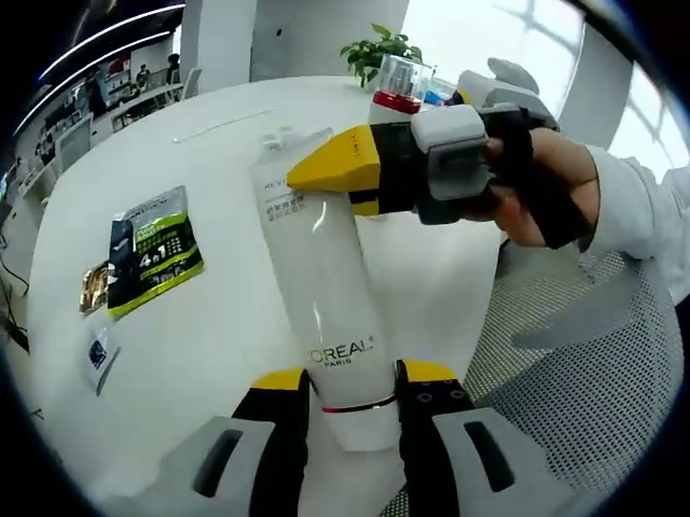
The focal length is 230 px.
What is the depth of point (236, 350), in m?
0.138
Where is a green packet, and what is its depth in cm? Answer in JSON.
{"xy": [154, 250], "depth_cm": 16.7}
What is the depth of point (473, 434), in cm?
4.7
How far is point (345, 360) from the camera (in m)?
0.101
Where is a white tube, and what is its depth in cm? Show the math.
Position in the image: (309, 231)
Edge pixels: (285, 305), (367, 283)
Size in the image = sqrt((367 - 285)^2 + (305 - 283)^2) = 85 px
True size: about 4.2 cm
Distance = focal length * true size / size in the image = 230 * 4.2 / 85 = 11.4 cm
